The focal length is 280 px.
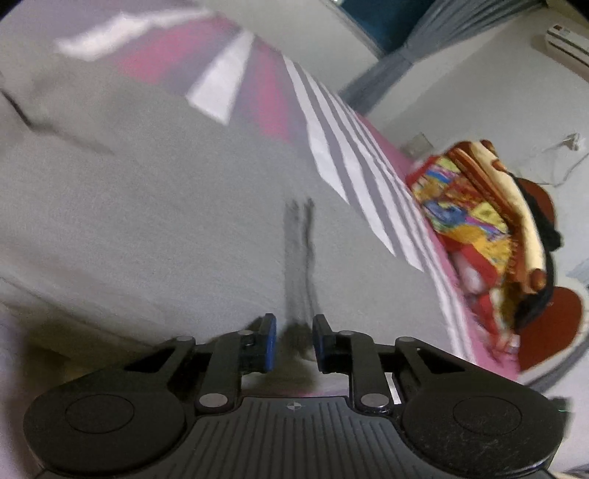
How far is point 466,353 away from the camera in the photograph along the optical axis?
1.183 feet

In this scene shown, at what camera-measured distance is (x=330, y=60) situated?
1608mm

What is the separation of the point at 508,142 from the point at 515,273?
1127 mm

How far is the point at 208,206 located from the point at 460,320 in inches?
19.09

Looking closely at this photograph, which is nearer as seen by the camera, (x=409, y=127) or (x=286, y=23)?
(x=286, y=23)

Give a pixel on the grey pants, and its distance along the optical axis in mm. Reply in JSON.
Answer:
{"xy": [147, 206], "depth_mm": 122}

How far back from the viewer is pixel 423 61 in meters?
1.581

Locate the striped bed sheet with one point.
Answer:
(353, 162)

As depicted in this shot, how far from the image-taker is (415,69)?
164.2 cm

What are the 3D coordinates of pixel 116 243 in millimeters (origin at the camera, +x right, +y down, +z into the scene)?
(-77, -5, 102)

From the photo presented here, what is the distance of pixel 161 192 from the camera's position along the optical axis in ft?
0.435

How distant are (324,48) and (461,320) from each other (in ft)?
6.262

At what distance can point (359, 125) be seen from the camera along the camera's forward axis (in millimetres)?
862

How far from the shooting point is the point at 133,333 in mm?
91

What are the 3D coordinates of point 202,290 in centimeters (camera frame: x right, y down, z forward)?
(-4.2, 1.8, 12.4)

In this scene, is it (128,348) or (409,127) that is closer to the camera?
(128,348)

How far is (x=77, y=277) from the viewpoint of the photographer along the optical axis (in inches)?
3.22

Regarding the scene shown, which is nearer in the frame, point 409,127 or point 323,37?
point 323,37

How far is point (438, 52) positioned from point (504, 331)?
6.875 ft
